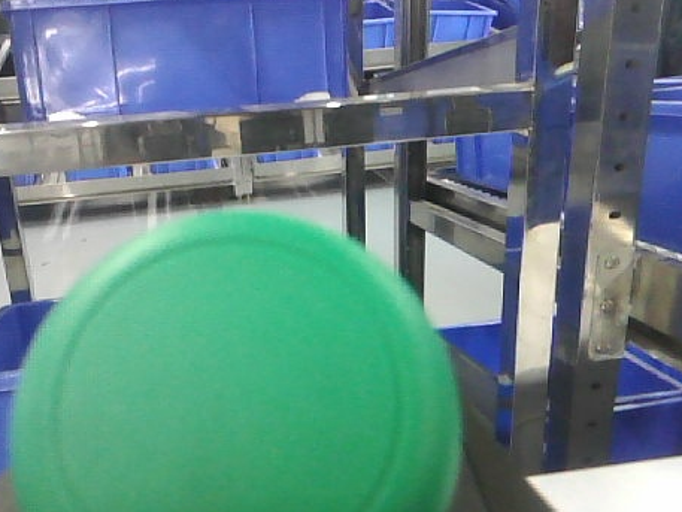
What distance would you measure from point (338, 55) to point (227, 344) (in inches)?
39.09

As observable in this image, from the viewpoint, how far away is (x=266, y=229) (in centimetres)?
7.7

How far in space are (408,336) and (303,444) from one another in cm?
1.5

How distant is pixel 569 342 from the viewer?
81.6 cm

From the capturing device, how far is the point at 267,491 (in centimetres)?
6.9

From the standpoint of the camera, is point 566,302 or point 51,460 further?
point 566,302

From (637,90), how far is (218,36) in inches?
20.84

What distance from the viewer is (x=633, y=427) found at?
4.279 ft

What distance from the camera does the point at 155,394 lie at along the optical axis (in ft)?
0.228

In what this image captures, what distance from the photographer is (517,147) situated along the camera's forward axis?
0.708m

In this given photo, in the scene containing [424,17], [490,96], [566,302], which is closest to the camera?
[490,96]

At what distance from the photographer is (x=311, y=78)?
3.367 feet

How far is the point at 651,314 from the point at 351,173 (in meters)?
0.702

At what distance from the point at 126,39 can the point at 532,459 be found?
0.710 m

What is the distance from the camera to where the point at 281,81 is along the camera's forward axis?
40.06 inches

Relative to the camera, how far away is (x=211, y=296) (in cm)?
7.3

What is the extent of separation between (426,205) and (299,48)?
0.432 meters

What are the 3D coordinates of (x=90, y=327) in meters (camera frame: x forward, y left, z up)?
(0.072, 0.025, -0.007)

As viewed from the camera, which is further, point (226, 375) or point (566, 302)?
point (566, 302)

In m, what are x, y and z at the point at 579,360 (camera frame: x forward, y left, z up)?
(0.816, -0.251, -0.111)

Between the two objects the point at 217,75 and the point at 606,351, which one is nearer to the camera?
the point at 606,351

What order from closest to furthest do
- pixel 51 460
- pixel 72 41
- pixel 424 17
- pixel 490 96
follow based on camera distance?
pixel 51 460
pixel 490 96
pixel 72 41
pixel 424 17

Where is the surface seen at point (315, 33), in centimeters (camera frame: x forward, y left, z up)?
(100.8, 3.5, 30.5)
